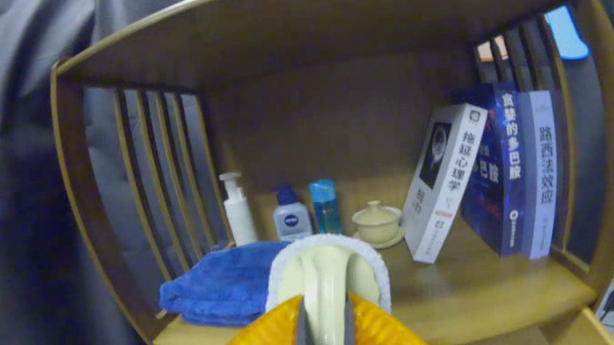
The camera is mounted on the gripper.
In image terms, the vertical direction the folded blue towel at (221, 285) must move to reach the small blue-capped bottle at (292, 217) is up.
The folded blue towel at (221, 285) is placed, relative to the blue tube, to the left in this shot.
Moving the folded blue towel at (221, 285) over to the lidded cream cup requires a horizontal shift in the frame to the right.
